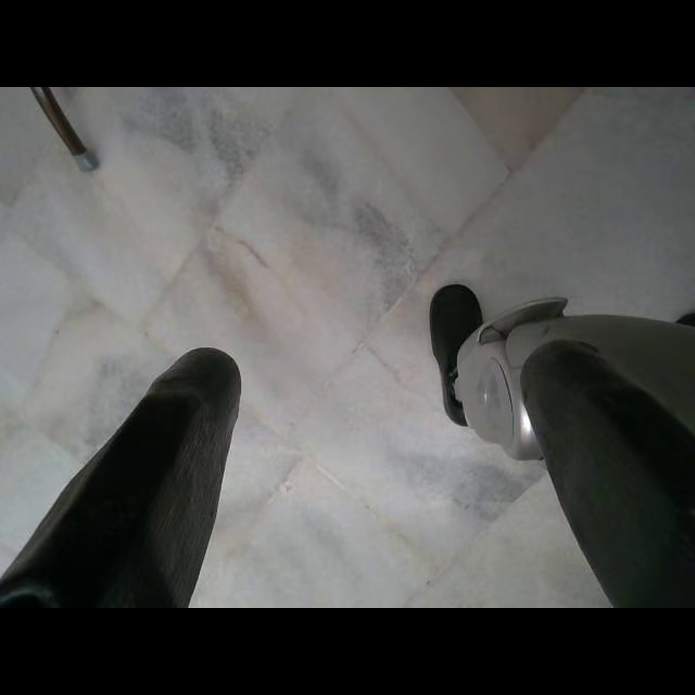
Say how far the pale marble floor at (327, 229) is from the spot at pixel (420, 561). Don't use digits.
Forty-nine centimetres
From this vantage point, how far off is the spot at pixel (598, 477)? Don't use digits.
Seven centimetres
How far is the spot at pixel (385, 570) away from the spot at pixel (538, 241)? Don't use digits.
Fifty-one centimetres
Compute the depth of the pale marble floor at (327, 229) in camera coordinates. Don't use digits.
Fifty-nine centimetres
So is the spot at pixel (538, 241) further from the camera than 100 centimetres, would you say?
No
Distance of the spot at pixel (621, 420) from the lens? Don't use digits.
Seven centimetres
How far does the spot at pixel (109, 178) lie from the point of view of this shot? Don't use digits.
Sixty-one centimetres
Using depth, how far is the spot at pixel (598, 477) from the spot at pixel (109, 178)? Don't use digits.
Seventy centimetres
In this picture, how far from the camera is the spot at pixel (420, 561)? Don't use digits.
Sixty-four centimetres
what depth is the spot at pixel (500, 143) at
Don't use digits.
Fifty-five centimetres
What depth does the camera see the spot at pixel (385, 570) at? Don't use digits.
Sixty-five centimetres
